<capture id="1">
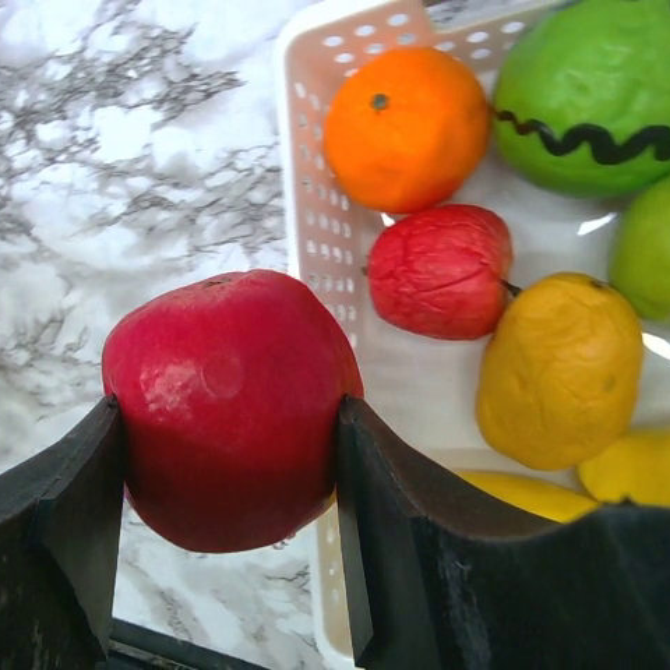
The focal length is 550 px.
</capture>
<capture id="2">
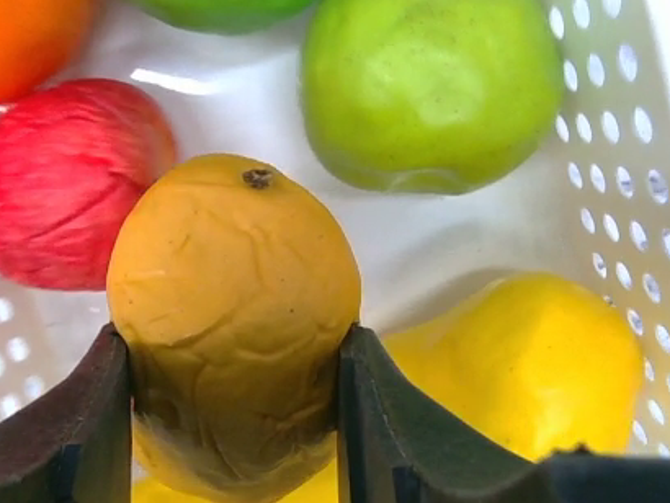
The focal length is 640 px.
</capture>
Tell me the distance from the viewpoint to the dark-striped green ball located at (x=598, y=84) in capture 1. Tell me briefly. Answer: Maybe 0.19 m.
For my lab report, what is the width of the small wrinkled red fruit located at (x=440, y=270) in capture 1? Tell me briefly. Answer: 0.06 m or so.
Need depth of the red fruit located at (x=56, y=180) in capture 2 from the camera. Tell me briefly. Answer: Maybe 0.17 m.
